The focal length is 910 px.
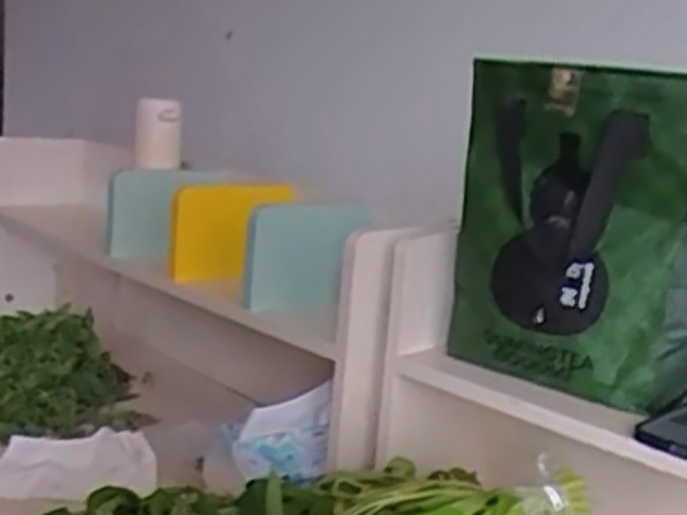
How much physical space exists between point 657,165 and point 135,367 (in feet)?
2.65

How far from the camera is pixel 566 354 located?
0.74 metres

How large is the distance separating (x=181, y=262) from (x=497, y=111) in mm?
500

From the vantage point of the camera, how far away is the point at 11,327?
3.515ft

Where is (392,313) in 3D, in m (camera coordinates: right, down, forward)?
(0.044, 0.050, 0.815)

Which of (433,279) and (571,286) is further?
(433,279)

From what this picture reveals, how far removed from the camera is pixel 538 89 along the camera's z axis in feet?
2.45

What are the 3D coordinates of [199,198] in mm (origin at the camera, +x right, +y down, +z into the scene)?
(-165, -68, 1051)

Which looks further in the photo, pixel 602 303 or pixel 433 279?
pixel 433 279

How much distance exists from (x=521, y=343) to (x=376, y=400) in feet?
0.52

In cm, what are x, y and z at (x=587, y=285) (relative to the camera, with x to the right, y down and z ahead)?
(20.0, 2.3, 74.3)

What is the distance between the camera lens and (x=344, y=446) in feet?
2.85

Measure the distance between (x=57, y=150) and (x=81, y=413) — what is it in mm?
417

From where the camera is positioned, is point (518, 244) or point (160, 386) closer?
point (518, 244)

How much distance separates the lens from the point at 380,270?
31.78 inches

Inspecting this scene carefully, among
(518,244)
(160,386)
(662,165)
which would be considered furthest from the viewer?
(160,386)

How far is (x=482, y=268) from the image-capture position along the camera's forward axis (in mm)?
798

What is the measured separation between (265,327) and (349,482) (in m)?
0.23

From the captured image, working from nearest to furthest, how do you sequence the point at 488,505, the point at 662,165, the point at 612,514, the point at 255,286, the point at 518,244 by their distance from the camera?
1. the point at 488,505
2. the point at 662,165
3. the point at 518,244
4. the point at 612,514
5. the point at 255,286

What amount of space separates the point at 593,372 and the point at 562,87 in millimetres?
229

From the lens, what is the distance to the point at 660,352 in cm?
71.4

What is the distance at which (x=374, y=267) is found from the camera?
806 mm

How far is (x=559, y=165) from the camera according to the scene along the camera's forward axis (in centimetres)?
74.9
